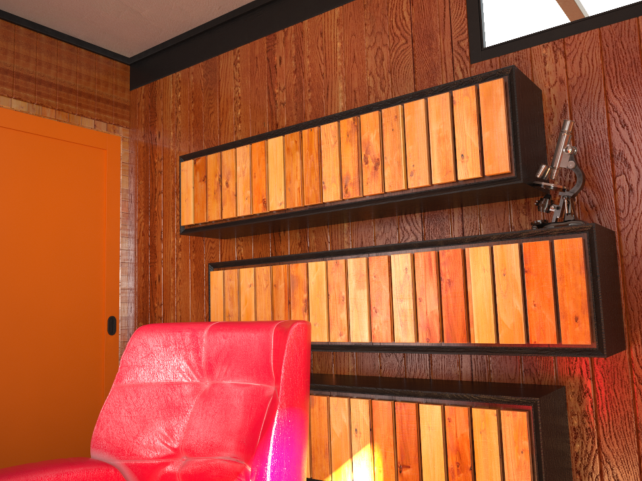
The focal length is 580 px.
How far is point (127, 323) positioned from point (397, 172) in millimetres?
2146

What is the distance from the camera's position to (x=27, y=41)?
316 centimetres

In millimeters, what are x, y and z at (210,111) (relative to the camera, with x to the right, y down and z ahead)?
(-605, -706, 3204)

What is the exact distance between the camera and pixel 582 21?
6.78 ft

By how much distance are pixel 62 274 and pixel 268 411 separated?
2.32 meters

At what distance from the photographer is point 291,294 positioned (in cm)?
235

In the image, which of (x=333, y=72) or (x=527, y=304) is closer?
(x=527, y=304)

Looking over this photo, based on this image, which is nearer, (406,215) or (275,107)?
(406,215)

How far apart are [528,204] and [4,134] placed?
2604mm

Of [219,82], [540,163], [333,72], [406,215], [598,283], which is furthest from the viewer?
[219,82]

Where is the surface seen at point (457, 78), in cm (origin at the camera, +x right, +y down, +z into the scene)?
(54, -65, 233)

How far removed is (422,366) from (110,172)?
7.34 ft

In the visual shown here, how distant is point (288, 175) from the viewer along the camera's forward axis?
2411 millimetres

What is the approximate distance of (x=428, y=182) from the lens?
2023 mm

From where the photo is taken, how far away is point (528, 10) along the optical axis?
7.22 feet

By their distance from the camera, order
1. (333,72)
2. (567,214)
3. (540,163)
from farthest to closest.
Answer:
1. (333,72)
2. (540,163)
3. (567,214)

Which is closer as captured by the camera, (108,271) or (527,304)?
(527,304)

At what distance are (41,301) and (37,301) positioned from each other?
0.02 m

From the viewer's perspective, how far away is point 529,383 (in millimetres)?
2080

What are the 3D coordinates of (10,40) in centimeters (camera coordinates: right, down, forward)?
(-164, -106, 309)

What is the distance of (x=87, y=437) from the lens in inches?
128

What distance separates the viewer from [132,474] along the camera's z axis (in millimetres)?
1439

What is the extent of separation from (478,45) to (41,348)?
2.61 meters
